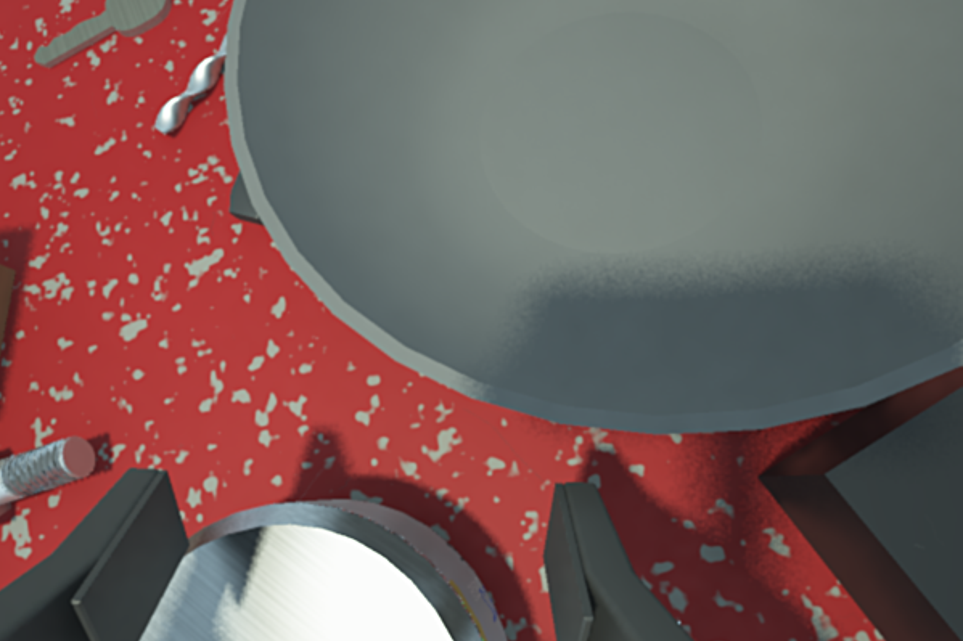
Operator: how far is the hand from the key at the finger tips
(1) 0.114 metres
(2) 0.201 metres
Robot: 2
Operator: gripper to the can move?? left right up down fwd back
(1) left: 0.010 metres / down: 0.023 metres / back: 0.008 metres
(2) left: 0.010 metres / up: 0.023 metres / back: 0.008 metres
Robot: 1
Operator: The bolt sideways from the fingers: how far?
(1) left: 0.103 metres
(2) right: 0.103 metres
Robot: 1
Operator: vertical offset of pixel (643, 341) from the tool axis in the gripper's frame?
Robot: up: 0.016 metres
